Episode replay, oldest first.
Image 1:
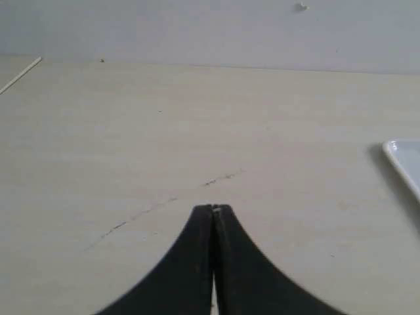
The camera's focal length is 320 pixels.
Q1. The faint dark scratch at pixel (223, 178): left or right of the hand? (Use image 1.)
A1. Hmm, right.

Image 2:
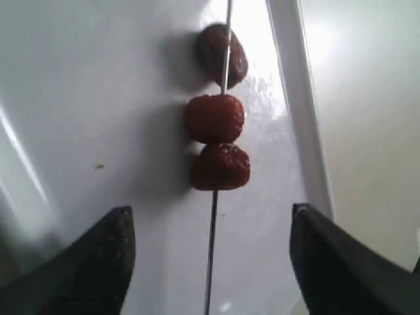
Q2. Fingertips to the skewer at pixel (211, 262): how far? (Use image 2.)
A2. Estimated at 67 millimeters.

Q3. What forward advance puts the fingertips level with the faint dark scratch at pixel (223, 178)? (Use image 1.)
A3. Close to 246 millimeters.

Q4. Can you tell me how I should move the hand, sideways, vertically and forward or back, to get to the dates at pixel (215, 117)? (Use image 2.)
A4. 1 millimeter right, 31 millimeters up and 41 millimeters forward, relative to the hand.

